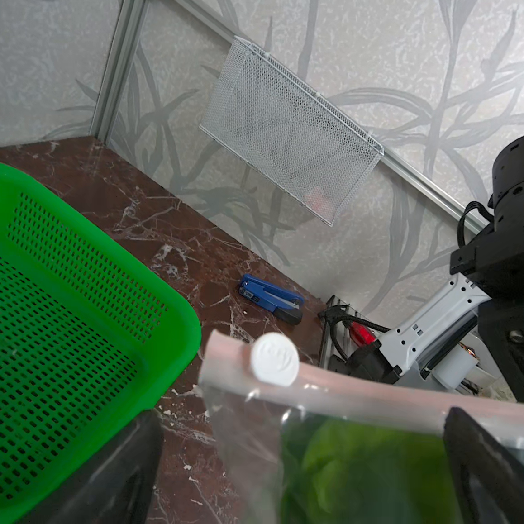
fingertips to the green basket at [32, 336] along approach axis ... 222 mm
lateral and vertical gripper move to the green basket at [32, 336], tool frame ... left: 327 mm, down: 164 mm
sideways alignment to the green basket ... left: 327 mm
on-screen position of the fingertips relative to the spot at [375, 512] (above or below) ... above
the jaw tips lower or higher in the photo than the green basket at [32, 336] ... lower
